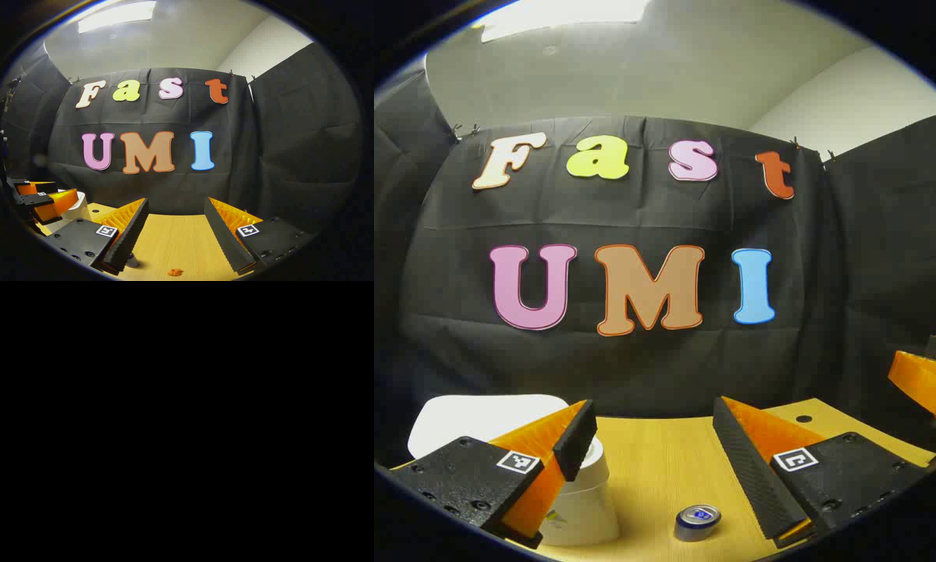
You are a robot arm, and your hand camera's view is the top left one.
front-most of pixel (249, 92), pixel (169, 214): pixel (169, 214)
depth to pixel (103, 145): 75 cm
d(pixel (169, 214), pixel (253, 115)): 107 cm
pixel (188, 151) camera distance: 83 cm
